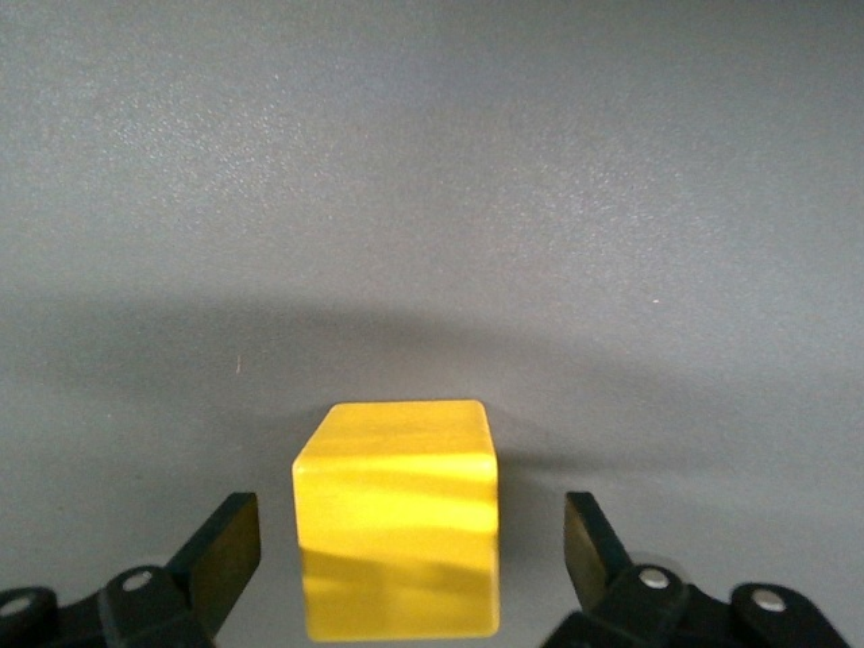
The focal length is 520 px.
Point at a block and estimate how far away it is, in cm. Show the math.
Location: (394, 478)
Endpoints: (297, 523), (497, 517)
Apparent size = √((497 - 297)² + (523 - 517)²) = 200 px
True size ≈ 4.8 cm
Distance from the camera = focal length · true size / apparent size = 520 · 4.8 / 200 = 12.5 cm
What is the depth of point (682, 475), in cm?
18.0
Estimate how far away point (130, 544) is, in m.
0.183
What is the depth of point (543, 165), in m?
0.167
